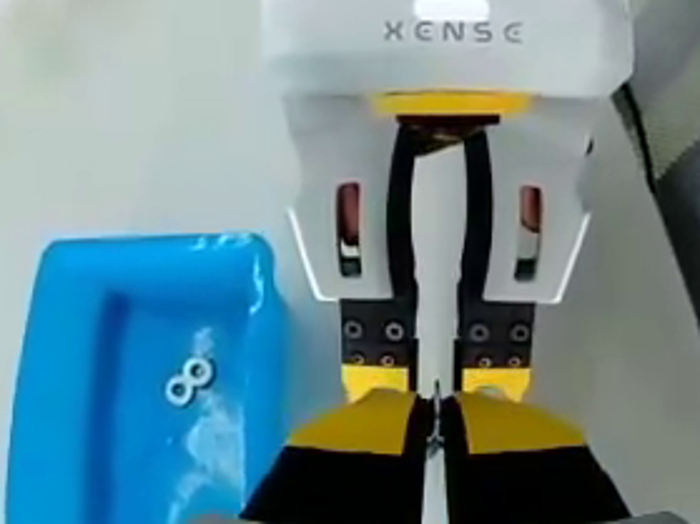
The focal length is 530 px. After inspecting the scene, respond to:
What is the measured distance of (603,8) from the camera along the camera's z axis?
0.062 metres

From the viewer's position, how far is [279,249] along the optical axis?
28.1 centimetres

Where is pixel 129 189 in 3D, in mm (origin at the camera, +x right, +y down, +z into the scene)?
(-140, -40, 312)

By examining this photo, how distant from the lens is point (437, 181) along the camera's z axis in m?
0.287

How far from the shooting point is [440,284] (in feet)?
0.853

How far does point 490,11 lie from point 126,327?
0.256 m

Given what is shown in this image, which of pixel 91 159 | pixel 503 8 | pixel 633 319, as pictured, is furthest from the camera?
pixel 91 159

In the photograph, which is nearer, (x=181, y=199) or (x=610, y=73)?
(x=610, y=73)

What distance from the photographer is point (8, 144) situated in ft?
1.141

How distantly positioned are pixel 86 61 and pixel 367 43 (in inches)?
15.93

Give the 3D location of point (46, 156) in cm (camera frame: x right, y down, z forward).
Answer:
(-22.3, -6.4, 33.6)

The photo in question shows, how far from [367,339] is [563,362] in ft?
0.401

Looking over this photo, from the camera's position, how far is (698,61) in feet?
0.857

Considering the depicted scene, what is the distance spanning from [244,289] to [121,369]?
0.082 m

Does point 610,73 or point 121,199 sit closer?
point 610,73

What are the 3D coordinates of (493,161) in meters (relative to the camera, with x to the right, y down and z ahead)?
(0.038, -0.026, 0.136)

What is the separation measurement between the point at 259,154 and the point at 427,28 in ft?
0.843

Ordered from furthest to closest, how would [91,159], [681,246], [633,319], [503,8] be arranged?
[91,159] > [681,246] > [633,319] > [503,8]

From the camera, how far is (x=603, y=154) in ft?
0.921

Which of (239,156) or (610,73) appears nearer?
(610,73)

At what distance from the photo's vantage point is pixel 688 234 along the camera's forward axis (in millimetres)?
279

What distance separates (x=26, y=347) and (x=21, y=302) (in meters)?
0.091

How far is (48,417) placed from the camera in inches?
8.49
